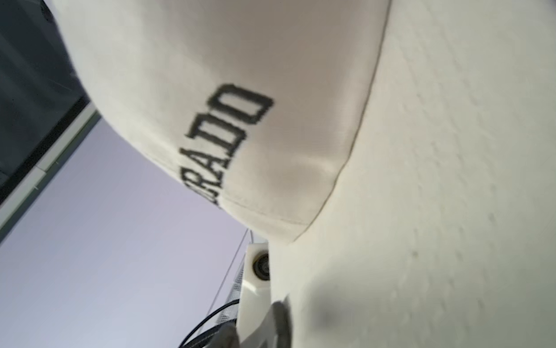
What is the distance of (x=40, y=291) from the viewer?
721 millimetres

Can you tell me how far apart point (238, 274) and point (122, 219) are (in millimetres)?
319

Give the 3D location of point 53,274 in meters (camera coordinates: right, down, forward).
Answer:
(-0.492, 0.210, 0.736)

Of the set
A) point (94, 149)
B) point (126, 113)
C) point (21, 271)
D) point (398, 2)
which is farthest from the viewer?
point (94, 149)

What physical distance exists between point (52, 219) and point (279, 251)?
0.858 m

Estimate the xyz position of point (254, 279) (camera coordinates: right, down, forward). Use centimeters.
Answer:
(-1.4, 6.5, 20.3)

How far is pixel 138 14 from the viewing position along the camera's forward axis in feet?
0.229

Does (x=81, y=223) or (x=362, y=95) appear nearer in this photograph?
(x=362, y=95)

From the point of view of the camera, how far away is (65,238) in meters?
0.772

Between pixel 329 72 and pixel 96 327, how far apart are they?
795 mm

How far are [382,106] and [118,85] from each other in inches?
2.61

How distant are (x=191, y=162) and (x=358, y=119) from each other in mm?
49

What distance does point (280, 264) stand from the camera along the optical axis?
4.92 inches

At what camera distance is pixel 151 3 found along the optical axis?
0.221 ft

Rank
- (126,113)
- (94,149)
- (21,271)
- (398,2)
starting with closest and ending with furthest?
(398,2)
(126,113)
(21,271)
(94,149)

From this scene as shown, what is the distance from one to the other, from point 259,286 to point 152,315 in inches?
23.37

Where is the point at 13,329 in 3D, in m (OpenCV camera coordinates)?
(-0.535, 0.298, 0.688)

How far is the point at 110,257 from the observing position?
2.462 feet

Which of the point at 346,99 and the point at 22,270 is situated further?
the point at 22,270

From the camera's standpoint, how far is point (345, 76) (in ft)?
0.230

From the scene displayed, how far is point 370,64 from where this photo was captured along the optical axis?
68 mm

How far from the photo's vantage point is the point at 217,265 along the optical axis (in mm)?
736
